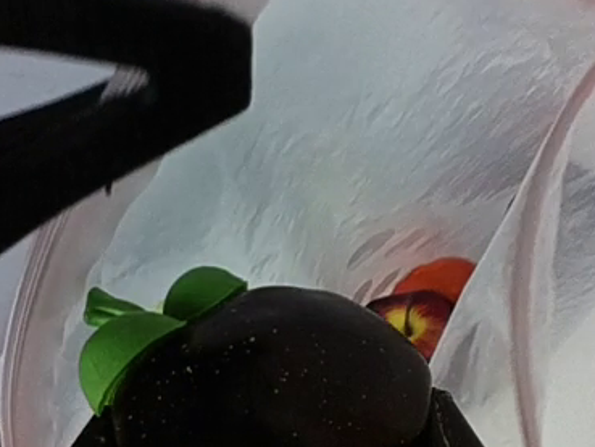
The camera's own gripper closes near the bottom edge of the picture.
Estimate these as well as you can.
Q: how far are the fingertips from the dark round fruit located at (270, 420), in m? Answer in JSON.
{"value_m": 0.025}
